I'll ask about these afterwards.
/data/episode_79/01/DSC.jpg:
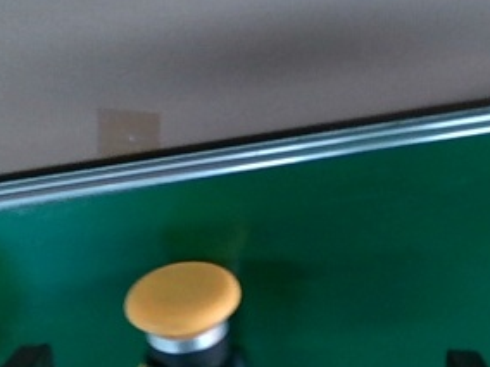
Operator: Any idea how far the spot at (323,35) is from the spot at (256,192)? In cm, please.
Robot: 8.5 cm
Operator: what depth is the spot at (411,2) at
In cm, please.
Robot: 27.3 cm
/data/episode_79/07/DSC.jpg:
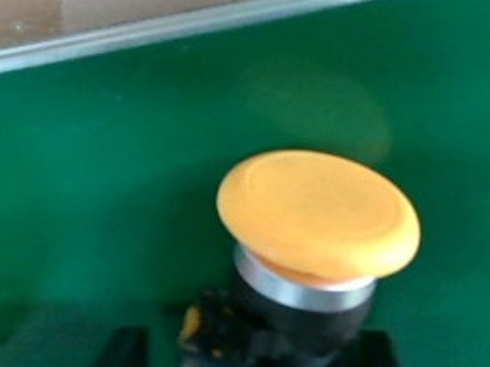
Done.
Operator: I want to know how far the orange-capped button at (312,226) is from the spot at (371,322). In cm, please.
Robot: 4.6 cm
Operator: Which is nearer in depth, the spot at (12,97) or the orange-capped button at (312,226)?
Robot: the orange-capped button at (312,226)
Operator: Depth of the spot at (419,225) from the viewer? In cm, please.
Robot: 14.6 cm
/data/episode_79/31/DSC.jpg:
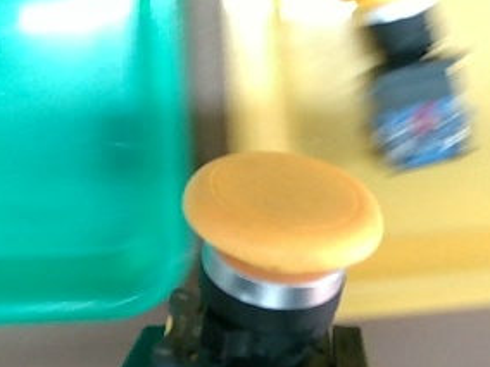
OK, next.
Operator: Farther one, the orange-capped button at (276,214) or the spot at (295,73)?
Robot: the spot at (295,73)
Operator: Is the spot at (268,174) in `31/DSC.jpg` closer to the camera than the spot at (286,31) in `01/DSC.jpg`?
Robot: yes
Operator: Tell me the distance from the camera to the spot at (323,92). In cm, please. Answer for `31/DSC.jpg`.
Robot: 28.1 cm
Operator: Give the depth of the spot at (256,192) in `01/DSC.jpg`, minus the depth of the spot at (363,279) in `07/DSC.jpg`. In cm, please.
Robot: 11.6 cm
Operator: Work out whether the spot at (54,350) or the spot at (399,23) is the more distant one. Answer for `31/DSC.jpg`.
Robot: the spot at (54,350)
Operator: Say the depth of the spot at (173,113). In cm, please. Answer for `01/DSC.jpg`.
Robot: 30.4 cm
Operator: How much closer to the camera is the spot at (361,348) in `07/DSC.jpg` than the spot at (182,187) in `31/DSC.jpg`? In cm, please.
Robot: 11.7 cm
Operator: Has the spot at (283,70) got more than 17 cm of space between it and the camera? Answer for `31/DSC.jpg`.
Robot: yes
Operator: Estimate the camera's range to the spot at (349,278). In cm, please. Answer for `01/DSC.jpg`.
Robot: 24.7 cm
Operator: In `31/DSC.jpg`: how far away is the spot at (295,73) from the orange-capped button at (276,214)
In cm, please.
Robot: 15.8 cm
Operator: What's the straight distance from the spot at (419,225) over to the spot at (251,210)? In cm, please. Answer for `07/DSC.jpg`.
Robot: 4.3 cm
